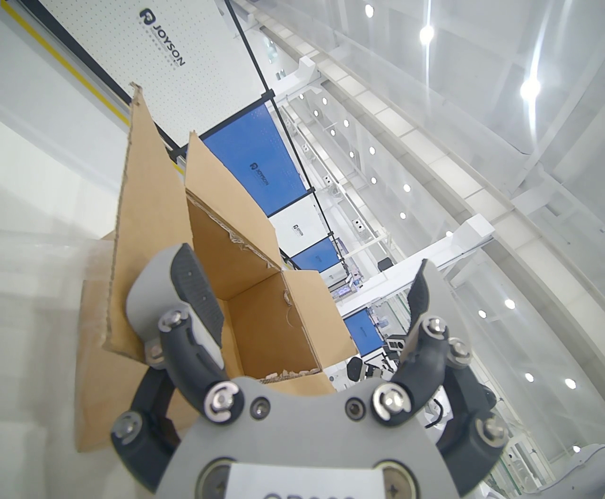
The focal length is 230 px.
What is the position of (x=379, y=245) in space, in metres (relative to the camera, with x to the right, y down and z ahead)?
(2.541, -0.151, 7.992)

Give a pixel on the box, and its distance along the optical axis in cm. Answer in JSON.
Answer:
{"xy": [263, 308], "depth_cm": 48.6}

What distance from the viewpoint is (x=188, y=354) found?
7.0 cm

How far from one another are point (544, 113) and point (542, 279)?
3376 mm

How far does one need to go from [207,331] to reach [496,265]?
7401mm

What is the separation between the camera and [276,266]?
48.8 cm

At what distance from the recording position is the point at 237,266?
43.7 centimetres

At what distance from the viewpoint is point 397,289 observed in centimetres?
600.4

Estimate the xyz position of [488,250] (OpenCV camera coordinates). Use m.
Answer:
(4.698, 0.015, 5.723)

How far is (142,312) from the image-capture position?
79 millimetres

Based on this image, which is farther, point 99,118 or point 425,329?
point 99,118

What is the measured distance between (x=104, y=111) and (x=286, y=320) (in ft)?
6.842

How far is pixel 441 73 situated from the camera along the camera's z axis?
16.757 ft

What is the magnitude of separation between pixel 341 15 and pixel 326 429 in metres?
9.862

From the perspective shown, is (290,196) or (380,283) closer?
(290,196)

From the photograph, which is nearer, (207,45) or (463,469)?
(463,469)

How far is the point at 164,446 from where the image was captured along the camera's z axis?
2.56 inches

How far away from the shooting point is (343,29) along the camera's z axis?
22.719 ft
